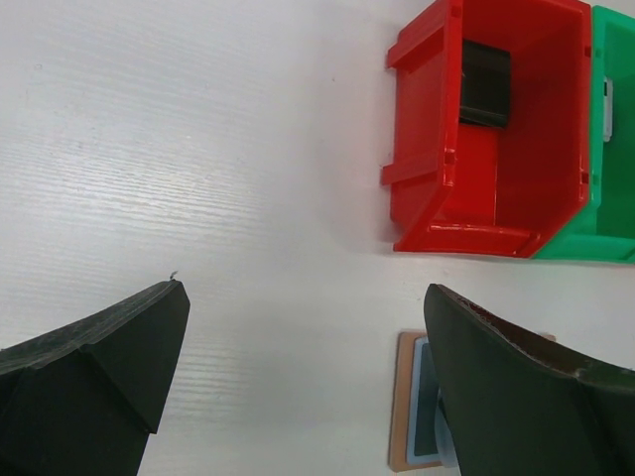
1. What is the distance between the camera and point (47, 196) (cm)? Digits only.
24.8
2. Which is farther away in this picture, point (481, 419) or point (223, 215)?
point (223, 215)
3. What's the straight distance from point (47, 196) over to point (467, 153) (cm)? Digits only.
30.2
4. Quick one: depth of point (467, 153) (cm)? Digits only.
35.2
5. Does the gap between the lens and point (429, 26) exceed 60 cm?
No
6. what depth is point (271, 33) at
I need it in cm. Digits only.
29.8
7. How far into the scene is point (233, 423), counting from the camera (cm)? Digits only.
28.2
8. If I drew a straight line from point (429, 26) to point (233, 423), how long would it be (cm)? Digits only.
28.8
